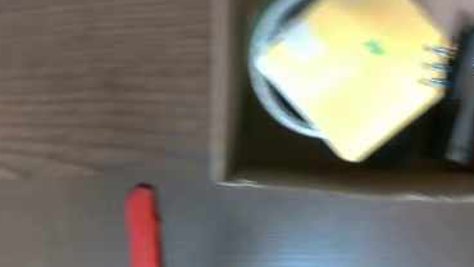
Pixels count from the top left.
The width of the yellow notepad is 8 centimetres.
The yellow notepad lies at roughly 21 centimetres from the camera.
